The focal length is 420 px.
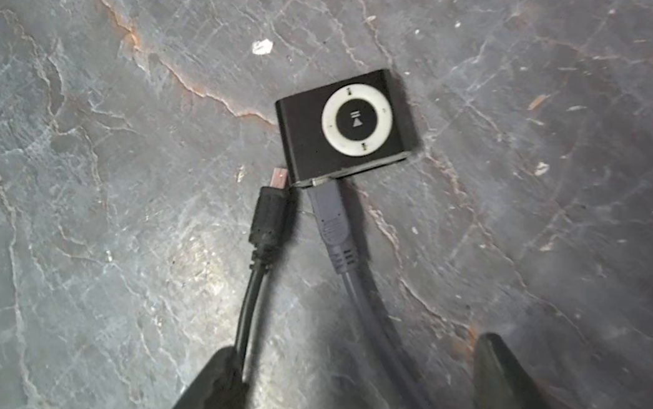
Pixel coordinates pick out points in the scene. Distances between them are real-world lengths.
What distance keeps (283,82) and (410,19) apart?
5.2 centimetres

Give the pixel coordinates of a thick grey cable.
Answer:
[334, 226]

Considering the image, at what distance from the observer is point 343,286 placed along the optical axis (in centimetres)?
14.2

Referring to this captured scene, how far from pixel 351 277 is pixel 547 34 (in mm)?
105

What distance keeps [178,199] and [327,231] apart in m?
0.057

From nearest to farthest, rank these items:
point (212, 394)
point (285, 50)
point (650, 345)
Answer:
point (212, 394) < point (650, 345) < point (285, 50)

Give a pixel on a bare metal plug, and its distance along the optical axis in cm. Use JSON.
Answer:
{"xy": [270, 212], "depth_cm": 13.9}

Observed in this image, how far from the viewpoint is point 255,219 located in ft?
0.458

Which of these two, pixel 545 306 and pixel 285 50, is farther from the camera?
pixel 285 50

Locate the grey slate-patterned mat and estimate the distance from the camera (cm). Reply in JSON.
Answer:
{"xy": [604, 39], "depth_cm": 13.6}

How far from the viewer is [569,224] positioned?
0.436 ft

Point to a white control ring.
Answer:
(345, 124)

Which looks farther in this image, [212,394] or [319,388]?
[319,388]

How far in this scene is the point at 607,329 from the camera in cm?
12.8

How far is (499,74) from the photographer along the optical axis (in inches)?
5.55

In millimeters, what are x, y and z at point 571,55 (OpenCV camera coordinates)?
(87, -49, 138)

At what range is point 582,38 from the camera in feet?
0.450

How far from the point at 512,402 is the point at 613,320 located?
75 millimetres

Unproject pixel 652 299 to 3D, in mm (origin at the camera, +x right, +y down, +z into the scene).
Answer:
(99, 26, 127)

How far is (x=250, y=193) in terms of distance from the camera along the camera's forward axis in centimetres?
15.0

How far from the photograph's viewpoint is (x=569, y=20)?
139 millimetres
